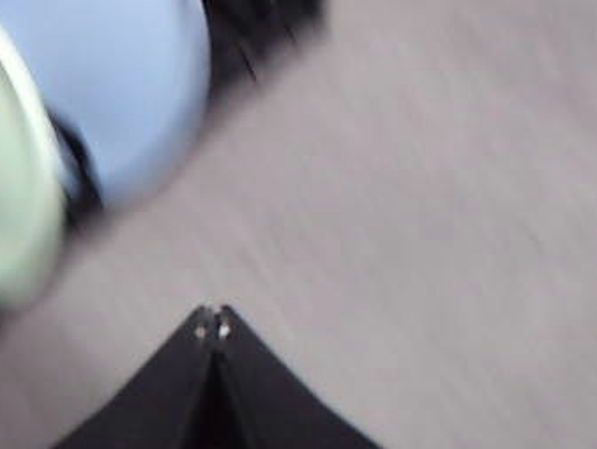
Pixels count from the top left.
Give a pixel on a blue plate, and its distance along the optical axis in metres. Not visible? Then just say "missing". (103, 18), 0.52 m
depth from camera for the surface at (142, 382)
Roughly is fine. approximately 0.10 m
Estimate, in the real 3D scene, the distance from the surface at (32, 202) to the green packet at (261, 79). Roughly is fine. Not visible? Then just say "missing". missing
